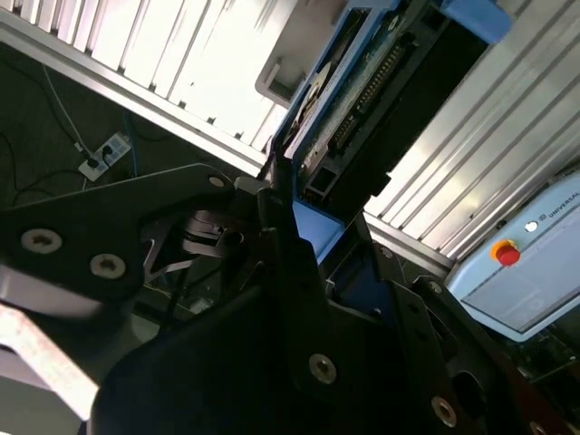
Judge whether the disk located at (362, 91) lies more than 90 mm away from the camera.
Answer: Yes
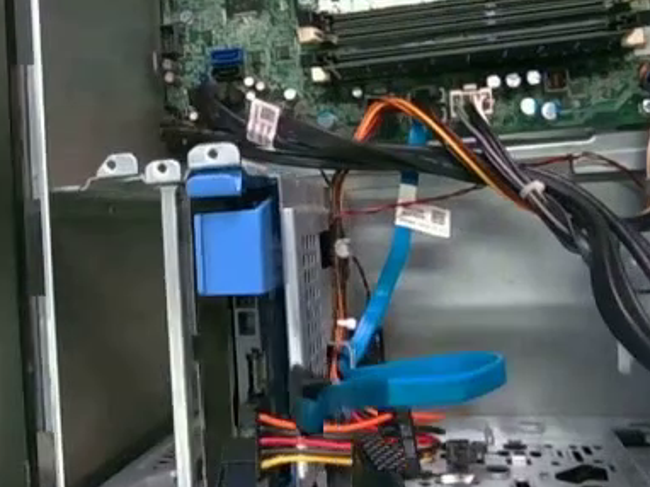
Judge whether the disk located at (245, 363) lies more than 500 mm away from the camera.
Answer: No
